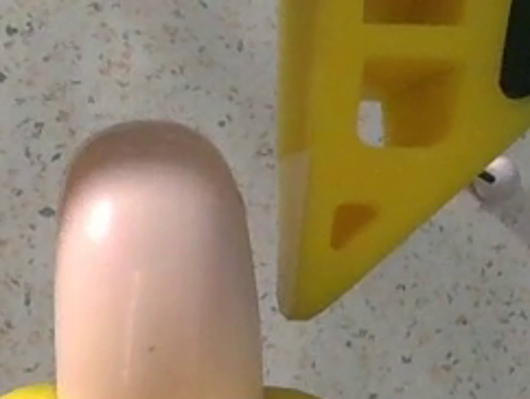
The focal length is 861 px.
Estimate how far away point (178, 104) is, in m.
0.30
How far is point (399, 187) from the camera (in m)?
0.10
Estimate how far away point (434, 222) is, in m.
0.30
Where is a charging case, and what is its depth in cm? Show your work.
Pixel: (149, 290)
Opposite edges: (56, 350), (262, 341)
Apparent span = √((262 − 56)² + (350 − 341)²) = 206 px
True span ≈ 1.9 cm
Depth = focal length × true span ÷ apparent span = 861 × 1.9 ÷ 206 = 7.9 cm
